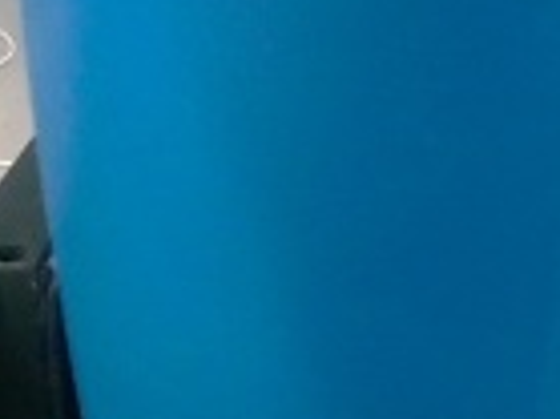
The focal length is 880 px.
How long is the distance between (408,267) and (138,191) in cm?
1.7

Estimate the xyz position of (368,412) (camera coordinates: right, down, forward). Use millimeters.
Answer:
(5, 12, 54)

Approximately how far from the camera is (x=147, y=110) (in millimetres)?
50

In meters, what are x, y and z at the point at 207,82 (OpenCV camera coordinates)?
(-0.004, -0.007, 0.047)

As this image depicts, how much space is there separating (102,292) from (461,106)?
0.03m

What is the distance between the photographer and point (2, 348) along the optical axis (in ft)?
0.26

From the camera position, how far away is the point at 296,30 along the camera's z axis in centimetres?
4.3

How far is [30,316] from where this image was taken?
3.05 inches

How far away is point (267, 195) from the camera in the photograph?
48 millimetres

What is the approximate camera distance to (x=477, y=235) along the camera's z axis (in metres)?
0.05

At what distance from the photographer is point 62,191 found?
0.196 ft

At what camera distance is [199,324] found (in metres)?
0.06

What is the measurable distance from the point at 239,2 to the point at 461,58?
0.01m

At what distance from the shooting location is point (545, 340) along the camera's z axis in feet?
0.16

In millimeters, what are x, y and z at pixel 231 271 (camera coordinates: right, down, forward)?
(-3, 4, 52)
